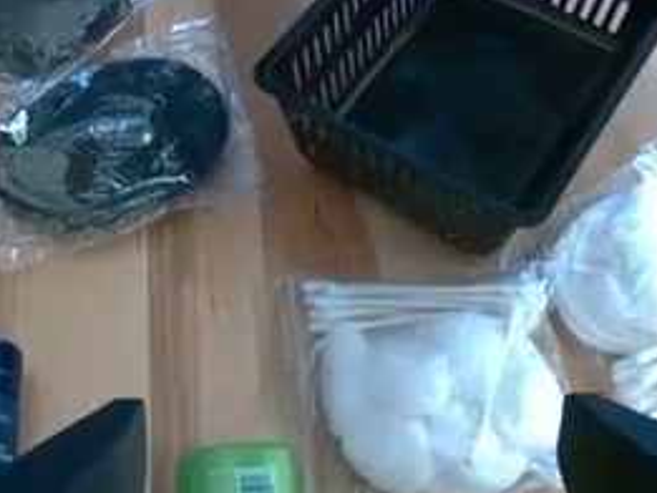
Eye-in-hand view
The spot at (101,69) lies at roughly 34.6cm from the camera.
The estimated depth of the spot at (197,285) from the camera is 30.4cm.
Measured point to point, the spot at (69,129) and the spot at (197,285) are 8.5cm apart.
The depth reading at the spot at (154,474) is 26.8cm.
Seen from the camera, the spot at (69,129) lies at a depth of 32.5cm.
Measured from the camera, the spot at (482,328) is 27.0cm away.
